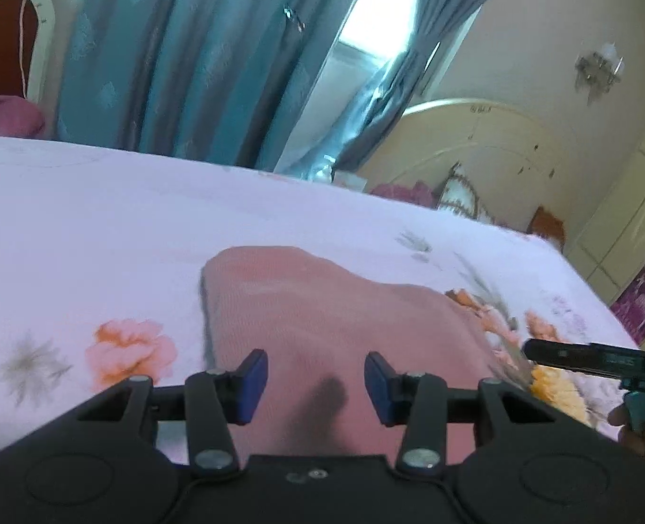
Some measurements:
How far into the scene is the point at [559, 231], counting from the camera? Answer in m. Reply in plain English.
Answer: Maybe 1.933 metres.
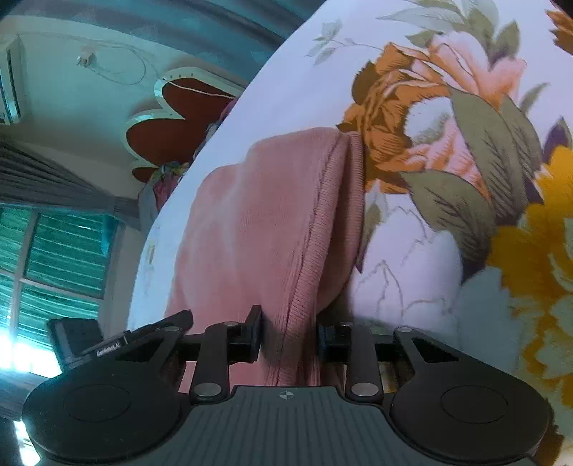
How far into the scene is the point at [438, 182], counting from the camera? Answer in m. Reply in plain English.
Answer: Maybe 0.107 metres.
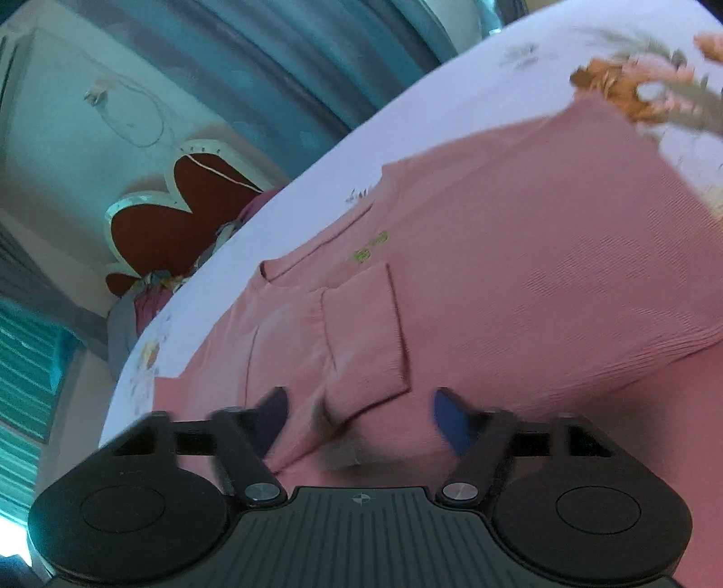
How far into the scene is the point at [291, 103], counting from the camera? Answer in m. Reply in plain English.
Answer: Maybe 1.039 metres.
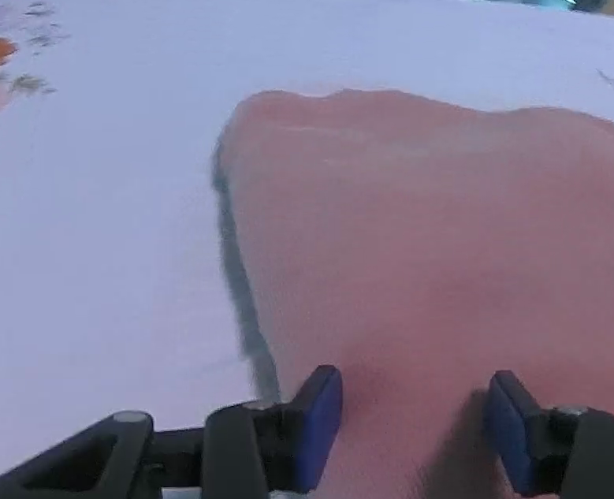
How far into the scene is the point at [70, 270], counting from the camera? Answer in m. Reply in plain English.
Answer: Maybe 0.225 metres.
